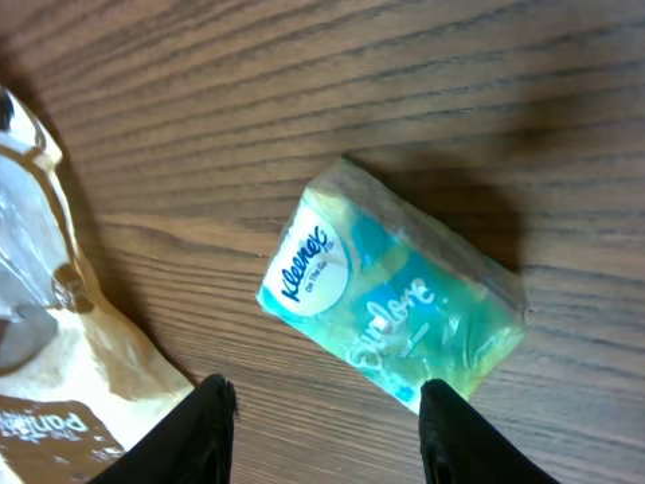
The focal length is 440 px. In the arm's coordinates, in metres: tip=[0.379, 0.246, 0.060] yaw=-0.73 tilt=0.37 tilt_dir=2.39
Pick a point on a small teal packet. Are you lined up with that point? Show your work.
Small teal packet: pixel (382, 284)
Going straight down, the gripper lands at: (382, 315)
Error right in the image ~ -0.001 m
Error up in the image ~ 0.010 m
Image right, in the arm's axes = (cos(yaw), sin(yaw)) = (cos(-0.73), sin(-0.73)) = (0.745, -0.667)
Image up, in the arm's axes = (-sin(yaw), cos(yaw)) = (0.667, 0.745)
Move = error right * image right + error up * image up = -0.001 * (0.745, -0.667) + 0.010 * (0.667, 0.745) = (0.006, 0.008) m
Target = tip + move = (0.379, 0.246) + (0.006, 0.008) = (0.385, 0.254) m
Length of the move = sqrt(0.006**2 + 0.008**2) = 0.010 m
Lined up (within 0.02 m)? 0.010 < 0.02, so yes
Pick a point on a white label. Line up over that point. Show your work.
White label: pixel (307, 276)
Going straight down, the gripper lands at: (382, 315)
Error right in the image ~ -0.024 m
Error up in the image ~ 0.008 m
Image right, in the arm's axes = (cos(yaw), sin(yaw)) = (cos(-0.73), sin(-0.73)) = (0.745, -0.667)
Image up, in the arm's axes = (-sin(yaw), cos(yaw)) = (0.667, 0.745)
Move = error right * image right + error up * image up = -0.024 * (0.745, -0.667) + 0.008 * (0.667, 0.745) = (-0.013, 0.022) m
Target = tip + move = (0.379, 0.246) + (-0.013, 0.022) = (0.366, 0.268) m
Length of the move = sqrt((-0.013)**2 + 0.022**2) = 0.026 m
Lined up already (within 0.02 m)? 0.026 >= 0.02, so no
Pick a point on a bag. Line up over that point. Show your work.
Bag: pixel (79, 389)
Going straight down, the gripper lands at: (382, 315)
Error right in the image ~ -0.136 m
Error up in the image ~ -0.069 m
Image right, in the arm's axes = (cos(yaw), sin(yaw)) = (cos(-0.73), sin(-0.73)) = (0.745, -0.667)
Image up, in the arm's axes = (-sin(yaw), cos(yaw)) = (0.667, 0.745)
Move = error right * image right + error up * image up = -0.136 * (0.745, -0.667) + (-0.069) * (0.667, 0.745) = (-0.147, 0.039) m
Target = tip + move = (0.379, 0.246) + (-0.147, 0.039) = (0.232, 0.285) m
Length of the move = sqrt((-0.147)**2 + 0.039**2) = 0.152 m
Lined up already (within 0.02 m)? 0.152 >= 0.02, so no
